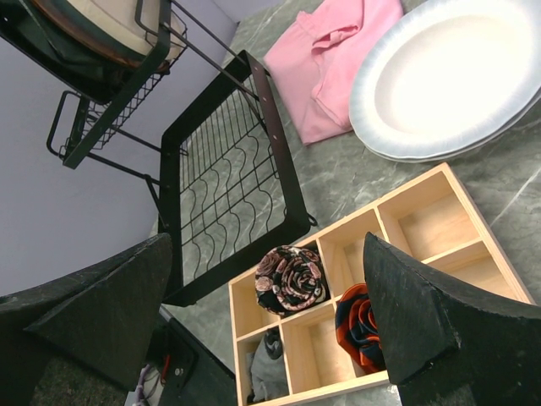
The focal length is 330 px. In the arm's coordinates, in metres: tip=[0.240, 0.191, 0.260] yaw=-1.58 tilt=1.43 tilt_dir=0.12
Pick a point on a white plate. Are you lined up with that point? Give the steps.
White plate: at (451, 74)
Where the gripper would land if it went straight down: (451, 315)
Error right in the image ≈ 0.068 m
Error up in the image ≈ 0.252 m
Image right, in the arm's axes = (cos(yaw), sin(yaw)) = (cos(-1.58), sin(-1.58)) = (-0.009, -1.000)
Image up, in the arm's axes = (-sin(yaw), cos(yaw)) = (1.000, -0.009)
Move = error right × image right + error up × image up = 0.068 × (-0.009, -1.000) + 0.252 × (1.000, -0.009) = (0.251, -0.070) m
Goal = tip + move = (0.240, 0.191) + (0.251, -0.070) = (0.491, 0.121) m
Length of the move = √(0.251² + (-0.070)²) = 0.261 m
Lined up (within 0.02 m)? 0.261 ≥ 0.02, so no
